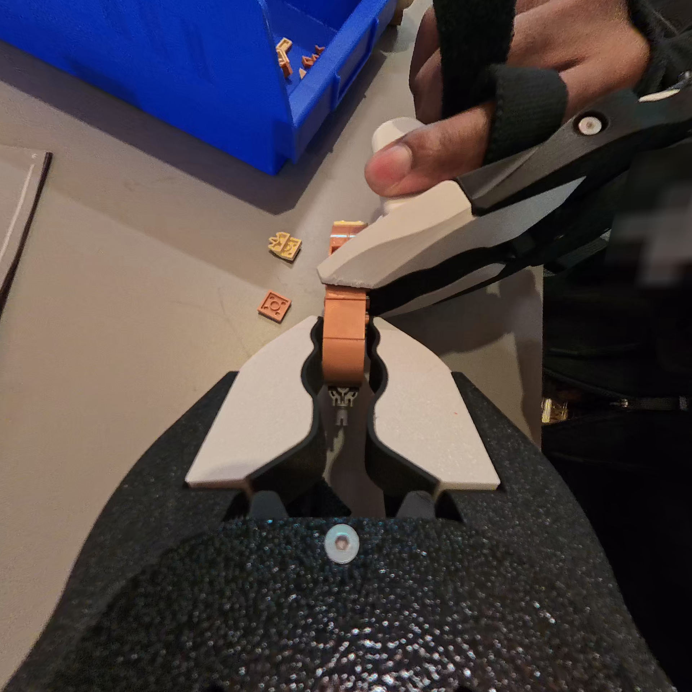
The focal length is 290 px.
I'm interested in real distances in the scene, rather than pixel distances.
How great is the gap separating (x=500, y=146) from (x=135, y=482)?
0.445 ft

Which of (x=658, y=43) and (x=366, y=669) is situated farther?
(x=658, y=43)

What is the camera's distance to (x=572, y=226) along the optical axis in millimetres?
123

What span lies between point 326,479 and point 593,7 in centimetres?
22.4

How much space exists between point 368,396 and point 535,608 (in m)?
0.143

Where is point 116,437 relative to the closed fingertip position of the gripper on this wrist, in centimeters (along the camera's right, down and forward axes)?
(-11.9, 5.9, 0.8)

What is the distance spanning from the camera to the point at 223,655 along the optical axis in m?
0.038

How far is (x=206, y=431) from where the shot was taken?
0.073 m

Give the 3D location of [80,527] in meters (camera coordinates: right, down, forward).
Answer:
(-0.126, 0.086, 0.138)

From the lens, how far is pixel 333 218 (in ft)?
0.713

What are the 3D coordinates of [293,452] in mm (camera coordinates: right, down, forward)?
(-12, 25, 68)

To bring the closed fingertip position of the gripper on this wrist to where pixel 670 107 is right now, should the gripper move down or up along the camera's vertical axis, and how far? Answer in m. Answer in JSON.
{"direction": "up", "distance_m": 0.058}

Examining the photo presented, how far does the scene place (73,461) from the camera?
0.474 feet

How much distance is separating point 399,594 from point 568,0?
0.177m

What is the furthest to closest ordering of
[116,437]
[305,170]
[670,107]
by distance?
[305,170], [116,437], [670,107]

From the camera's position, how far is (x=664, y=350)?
128 mm

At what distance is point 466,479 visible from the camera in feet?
0.205

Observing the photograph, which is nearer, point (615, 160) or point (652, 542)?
point (615, 160)

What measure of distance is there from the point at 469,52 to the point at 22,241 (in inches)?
9.49

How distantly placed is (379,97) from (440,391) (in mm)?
298

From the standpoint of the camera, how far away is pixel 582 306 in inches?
9.48

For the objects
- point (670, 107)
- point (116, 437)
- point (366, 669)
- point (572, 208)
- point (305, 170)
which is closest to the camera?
point (366, 669)

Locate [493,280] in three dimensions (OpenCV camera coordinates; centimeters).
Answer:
(8.6, -3.8, 17.0)

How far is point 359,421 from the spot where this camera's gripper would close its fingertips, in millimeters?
69

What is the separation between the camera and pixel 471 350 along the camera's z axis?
0.689 feet

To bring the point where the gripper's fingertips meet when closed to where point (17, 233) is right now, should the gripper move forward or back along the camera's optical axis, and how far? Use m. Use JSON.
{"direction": "forward", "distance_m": 0.023}

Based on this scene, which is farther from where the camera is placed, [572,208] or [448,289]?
[448,289]
